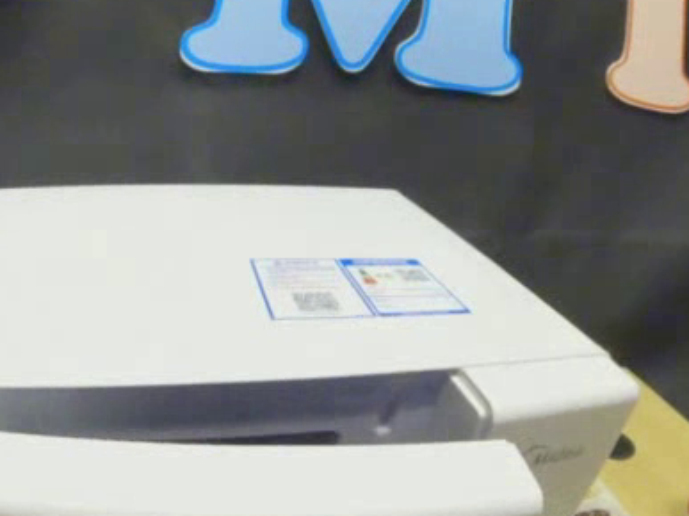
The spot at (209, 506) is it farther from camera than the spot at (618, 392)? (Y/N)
N
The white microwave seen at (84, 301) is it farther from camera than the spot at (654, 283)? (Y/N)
N
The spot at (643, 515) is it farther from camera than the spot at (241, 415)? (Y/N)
Y
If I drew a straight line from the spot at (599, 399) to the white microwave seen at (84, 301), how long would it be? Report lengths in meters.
0.206 metres
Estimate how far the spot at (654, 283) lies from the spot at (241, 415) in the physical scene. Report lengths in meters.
0.693 metres
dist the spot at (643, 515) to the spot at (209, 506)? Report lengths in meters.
0.495 metres
